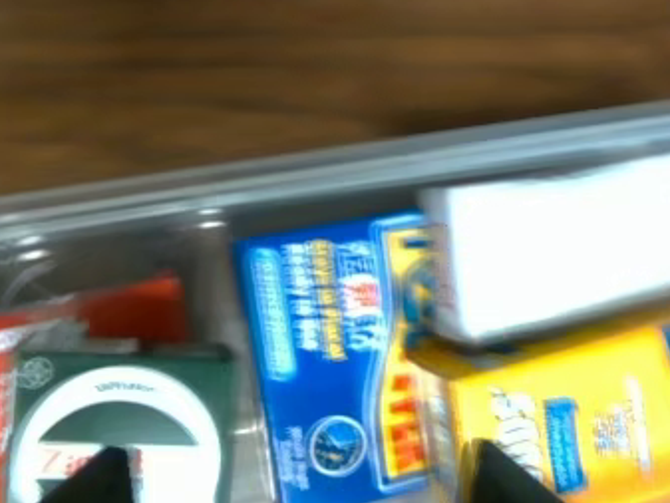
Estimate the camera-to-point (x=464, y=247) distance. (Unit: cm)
roughly 20.8 cm

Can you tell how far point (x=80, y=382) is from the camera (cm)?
roughly 17.4 cm

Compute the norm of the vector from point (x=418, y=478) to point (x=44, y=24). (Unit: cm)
roughly 21.3 cm

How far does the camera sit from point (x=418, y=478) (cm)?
roughly 23.6 cm

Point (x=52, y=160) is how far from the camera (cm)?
roughly 22.7 cm

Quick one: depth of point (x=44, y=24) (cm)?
roughly 22.5 cm

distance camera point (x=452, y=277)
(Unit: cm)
roughly 21.3 cm

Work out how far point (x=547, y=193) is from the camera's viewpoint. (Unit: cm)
roughly 21.3 cm

